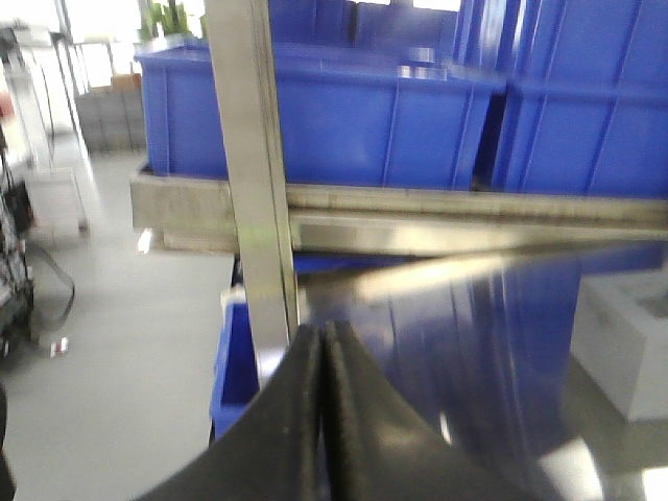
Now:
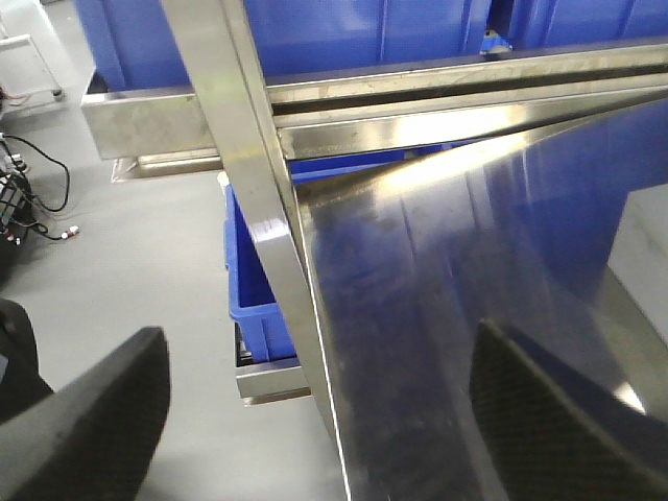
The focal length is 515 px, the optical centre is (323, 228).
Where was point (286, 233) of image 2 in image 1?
[282, 320]
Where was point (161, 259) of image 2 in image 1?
[143, 388]
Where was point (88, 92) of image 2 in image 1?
[138, 172]
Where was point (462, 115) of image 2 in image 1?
[448, 233]
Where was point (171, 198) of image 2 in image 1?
[167, 331]
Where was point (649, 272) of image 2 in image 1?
[600, 346]
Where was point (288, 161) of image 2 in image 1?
[294, 251]
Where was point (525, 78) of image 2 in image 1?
[503, 214]
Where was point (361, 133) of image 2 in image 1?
[361, 234]
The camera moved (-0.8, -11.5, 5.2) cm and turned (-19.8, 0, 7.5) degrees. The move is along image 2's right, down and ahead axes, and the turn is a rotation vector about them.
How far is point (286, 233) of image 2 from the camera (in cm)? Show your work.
In image 1: (282, 320)
Lens distortion: small
With the camera's turn undone = (282, 320) rotated by (19.8, 0, -7.5) degrees = (283, 145)
Disparity in y = 145 − 233 = -88 px
Pixels from centre = 145 − 228 = -83 px
Depth = (focal length × move down − pixels from centre × move ahead) ÷ disparity = (515 × (-11.5) − (-83) × 5.2) ÷ (-88) = (-5922.5 − (-431.6)) ÷ (-88) = -5490.9 ÷ (-88) = 62.4 cm
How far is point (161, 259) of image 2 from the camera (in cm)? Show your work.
In image 1: (143, 388)
Lens distortion: small
With the camera's turn undone = (143, 388) rotated by (19.8, 0, -7.5) degrees = (162, 226)
Disparity in y = 226 − 259 = -33 px
Pixels from centre = 226 − 228 = -2 px
Depth = (focal length × move down − pixels from centre × move ahead) ÷ disparity = (515 × (-11.5) − (-2) × 5.2) ÷ (-33) = (-5922.5 − (-10.4)) ÷ (-33) = -5912.1 ÷ (-33) = 179.2 cm
